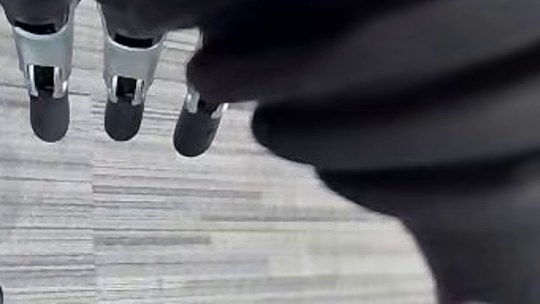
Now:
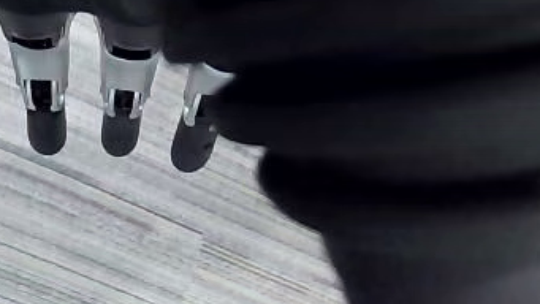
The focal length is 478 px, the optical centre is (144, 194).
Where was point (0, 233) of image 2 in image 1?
out of view
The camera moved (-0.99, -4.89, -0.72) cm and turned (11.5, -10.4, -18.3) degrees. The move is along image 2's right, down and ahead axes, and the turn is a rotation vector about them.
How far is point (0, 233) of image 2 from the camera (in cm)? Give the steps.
Same point in image 1: out of view, so can't triangulate
Depth ~ 60.3 cm
